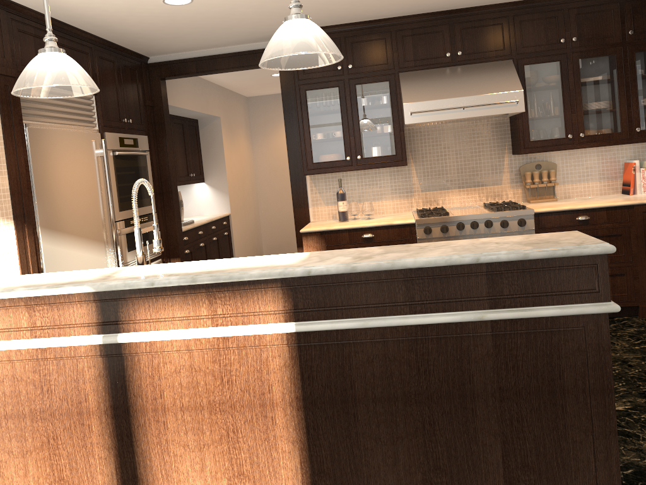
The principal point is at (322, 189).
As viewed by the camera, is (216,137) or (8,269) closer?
(8,269)

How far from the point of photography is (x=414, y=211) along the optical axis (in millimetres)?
5041

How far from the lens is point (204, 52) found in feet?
17.1

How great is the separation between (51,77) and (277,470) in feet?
5.33

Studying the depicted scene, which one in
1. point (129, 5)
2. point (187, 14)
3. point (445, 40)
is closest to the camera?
point (129, 5)

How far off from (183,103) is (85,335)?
433 centimetres

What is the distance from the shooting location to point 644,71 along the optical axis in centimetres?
449

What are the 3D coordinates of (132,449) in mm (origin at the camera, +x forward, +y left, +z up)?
(1964, 673, -914)

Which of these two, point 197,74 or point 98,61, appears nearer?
point 98,61

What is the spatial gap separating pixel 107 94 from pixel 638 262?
4368mm

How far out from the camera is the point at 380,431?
1.85 m

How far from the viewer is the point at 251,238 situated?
8237mm

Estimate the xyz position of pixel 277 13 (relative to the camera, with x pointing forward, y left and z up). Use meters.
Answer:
(4.23, 0.34, 1.34)

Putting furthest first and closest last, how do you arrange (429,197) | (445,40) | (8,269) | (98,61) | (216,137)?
(216,137), (429,197), (445,40), (98,61), (8,269)

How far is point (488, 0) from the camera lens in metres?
4.45

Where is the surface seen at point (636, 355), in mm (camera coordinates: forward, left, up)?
(3588, -2022, -1065)

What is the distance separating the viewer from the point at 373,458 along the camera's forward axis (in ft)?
6.10

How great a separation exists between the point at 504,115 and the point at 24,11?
12.3 ft

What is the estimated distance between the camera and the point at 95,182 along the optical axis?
13.6ft

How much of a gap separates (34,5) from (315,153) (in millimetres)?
2364

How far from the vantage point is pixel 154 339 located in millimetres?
1901

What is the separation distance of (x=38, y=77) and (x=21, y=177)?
4.92 ft

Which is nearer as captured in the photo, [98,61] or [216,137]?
[98,61]
